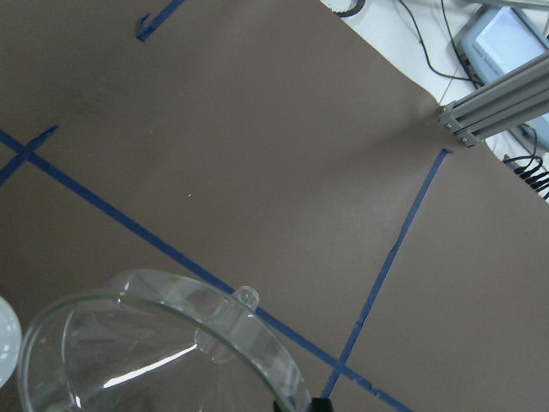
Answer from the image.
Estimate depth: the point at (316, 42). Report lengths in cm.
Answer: About 53.1 centimetres.
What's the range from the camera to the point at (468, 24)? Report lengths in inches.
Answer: About 31.0 inches.
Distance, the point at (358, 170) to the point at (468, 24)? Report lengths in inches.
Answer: About 19.6 inches.
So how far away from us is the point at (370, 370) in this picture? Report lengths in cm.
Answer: About 46.9 centimetres.
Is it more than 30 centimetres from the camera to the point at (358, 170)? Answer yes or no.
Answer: Yes.
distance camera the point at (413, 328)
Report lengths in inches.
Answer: About 19.7 inches.
